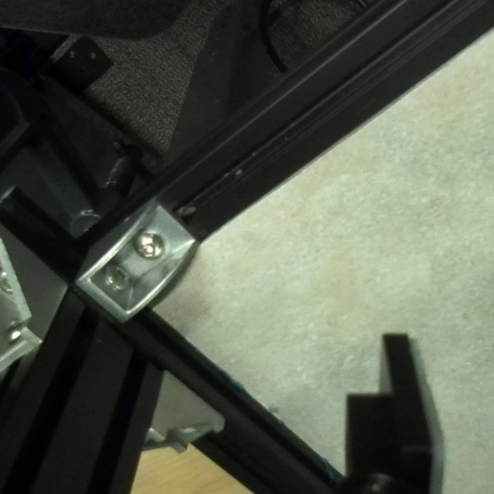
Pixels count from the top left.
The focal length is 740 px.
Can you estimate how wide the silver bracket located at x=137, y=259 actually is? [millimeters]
23 mm.

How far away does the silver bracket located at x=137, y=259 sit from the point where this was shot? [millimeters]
226 mm.

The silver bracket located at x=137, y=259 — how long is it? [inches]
1.4 in.

